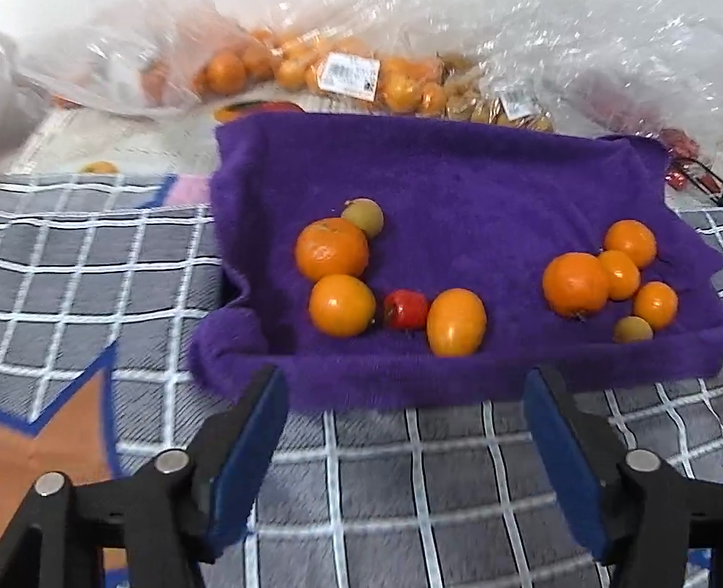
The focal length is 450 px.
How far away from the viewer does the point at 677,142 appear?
0.39 metres

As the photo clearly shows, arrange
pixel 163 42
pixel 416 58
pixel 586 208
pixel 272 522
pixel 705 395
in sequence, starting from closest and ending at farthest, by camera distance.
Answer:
pixel 272 522
pixel 705 395
pixel 163 42
pixel 586 208
pixel 416 58

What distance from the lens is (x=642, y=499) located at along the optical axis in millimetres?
60

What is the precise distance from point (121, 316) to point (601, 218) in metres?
0.35

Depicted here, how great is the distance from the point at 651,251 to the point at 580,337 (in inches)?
3.80

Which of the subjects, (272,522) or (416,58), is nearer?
(272,522)

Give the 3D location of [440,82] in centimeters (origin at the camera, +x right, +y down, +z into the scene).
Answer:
(7.3, -20.1, 39.1)

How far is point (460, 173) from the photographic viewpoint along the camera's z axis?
342 mm

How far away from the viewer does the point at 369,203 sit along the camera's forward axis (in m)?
0.28

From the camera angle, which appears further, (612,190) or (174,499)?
(612,190)

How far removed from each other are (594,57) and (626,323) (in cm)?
25.0

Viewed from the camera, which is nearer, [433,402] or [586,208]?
[433,402]

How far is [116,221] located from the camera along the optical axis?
28.3 centimetres

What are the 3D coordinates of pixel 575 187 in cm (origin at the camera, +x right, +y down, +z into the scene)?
(18.1, -8.9, 34.3)

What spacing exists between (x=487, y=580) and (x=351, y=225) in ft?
0.67

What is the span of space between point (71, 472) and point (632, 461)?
23.9 centimetres

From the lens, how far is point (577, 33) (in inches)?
12.74

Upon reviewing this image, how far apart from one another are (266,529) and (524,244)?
9.62 inches

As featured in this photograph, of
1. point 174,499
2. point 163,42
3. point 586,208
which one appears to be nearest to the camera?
point 174,499

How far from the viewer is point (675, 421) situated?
8.87 inches

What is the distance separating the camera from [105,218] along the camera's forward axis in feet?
0.93

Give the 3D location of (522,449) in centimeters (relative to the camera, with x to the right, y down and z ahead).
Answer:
(8.4, 8.5, 21.9)

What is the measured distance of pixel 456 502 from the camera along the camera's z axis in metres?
0.20
